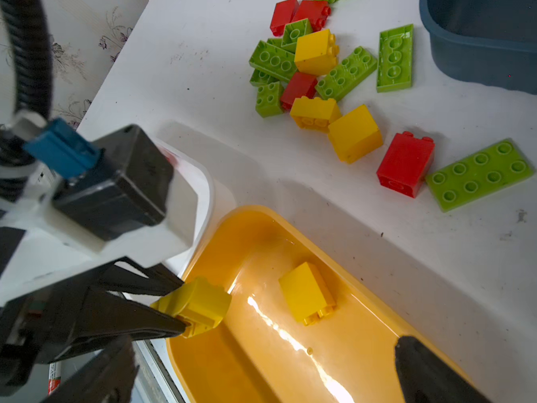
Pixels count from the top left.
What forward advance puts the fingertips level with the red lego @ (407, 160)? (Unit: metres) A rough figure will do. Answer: Around 0.15 metres
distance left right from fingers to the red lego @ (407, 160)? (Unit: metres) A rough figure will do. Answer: Right 0.12 metres
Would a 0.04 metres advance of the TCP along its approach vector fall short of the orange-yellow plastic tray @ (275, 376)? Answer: Yes
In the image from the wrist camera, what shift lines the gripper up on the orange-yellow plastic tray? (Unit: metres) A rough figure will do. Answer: Right 0.01 metres and down 0.18 metres
